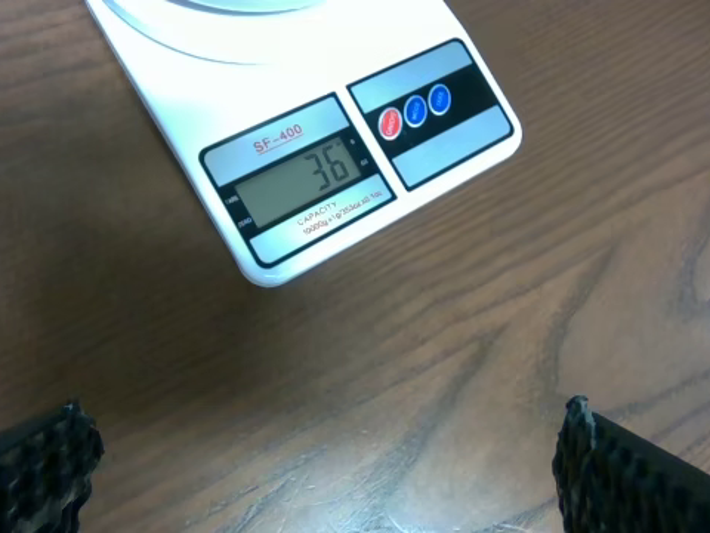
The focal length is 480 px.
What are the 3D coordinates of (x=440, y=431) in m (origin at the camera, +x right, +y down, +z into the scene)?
(0.035, 0.068, 0.201)

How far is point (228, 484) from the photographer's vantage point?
0.178 meters

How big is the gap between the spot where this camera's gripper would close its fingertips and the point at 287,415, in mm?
100

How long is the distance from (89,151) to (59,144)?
0.50 inches

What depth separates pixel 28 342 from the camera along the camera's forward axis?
176mm

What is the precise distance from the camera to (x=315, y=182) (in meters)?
0.202

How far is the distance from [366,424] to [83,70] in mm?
200

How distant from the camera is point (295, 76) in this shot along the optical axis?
209 mm

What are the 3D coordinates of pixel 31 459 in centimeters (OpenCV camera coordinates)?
(-5.2, 3.1, 7.4)

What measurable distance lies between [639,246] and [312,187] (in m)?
0.169

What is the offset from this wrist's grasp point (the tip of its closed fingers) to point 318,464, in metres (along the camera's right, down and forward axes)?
(-0.009, 0.043, 0.092)

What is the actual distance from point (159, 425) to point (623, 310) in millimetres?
214

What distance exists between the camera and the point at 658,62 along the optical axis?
0.288 m

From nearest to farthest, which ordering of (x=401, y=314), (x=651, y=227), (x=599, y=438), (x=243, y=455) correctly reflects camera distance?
(x=599, y=438) < (x=243, y=455) < (x=401, y=314) < (x=651, y=227)

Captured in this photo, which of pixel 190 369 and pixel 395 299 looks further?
pixel 395 299

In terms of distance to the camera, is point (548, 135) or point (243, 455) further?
point (548, 135)

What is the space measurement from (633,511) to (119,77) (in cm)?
24.0

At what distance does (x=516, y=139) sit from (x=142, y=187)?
0.173 meters

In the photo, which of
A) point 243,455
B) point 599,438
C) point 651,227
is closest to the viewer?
point 599,438

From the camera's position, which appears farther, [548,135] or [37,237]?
[548,135]

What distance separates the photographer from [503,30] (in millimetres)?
270

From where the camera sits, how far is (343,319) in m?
0.205

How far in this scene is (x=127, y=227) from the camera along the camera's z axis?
19.6 centimetres

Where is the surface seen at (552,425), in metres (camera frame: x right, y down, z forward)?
(0.085, 0.069, 0.212)

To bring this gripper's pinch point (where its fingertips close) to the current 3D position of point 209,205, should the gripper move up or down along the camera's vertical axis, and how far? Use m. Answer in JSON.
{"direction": "up", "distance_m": 0.058}

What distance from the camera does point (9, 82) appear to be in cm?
20.2

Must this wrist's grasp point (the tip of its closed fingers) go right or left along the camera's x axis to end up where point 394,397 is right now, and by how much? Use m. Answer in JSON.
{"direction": "right", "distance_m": 0.022}
